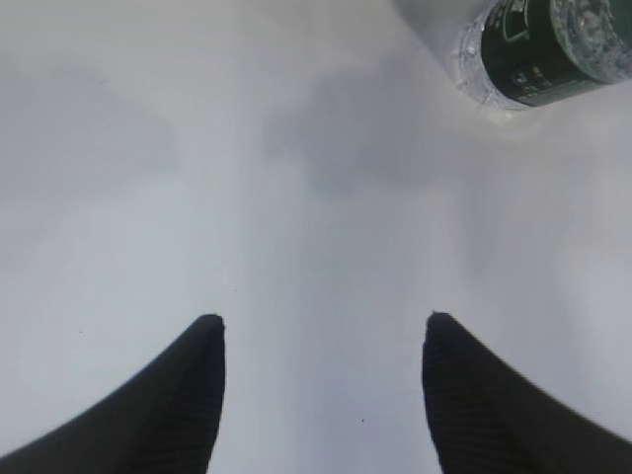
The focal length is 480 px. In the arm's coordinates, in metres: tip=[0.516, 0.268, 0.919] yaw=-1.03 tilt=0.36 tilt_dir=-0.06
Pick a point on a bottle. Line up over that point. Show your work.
Bottle: pixel (529, 53)
Spot straight below the gripper: (269, 264)
Offset right in the picture ≈ 0.101 m
Offset up in the picture ≈ 0.094 m
Picture right, in the arm's axes = (cos(yaw), sin(yaw)) = (cos(-1.03), sin(-1.03)) = (0.515, -0.857)
Picture up, in the arm's axes = (-sin(yaw), cos(yaw)) = (0.857, 0.515)
Move = offset right · picture right + offset up · picture up = 0.101 · (0.515, -0.857) + 0.094 · (0.857, 0.515) = (0.133, -0.038) m
Target = tip + move = (0.516, 0.268) + (0.133, -0.038) = (0.649, 0.230) m
Distance to move = √(0.133² + (-0.038)²) = 0.138 m
Lined up already (within 0.02 m)? 0.138 ≥ 0.02, so no
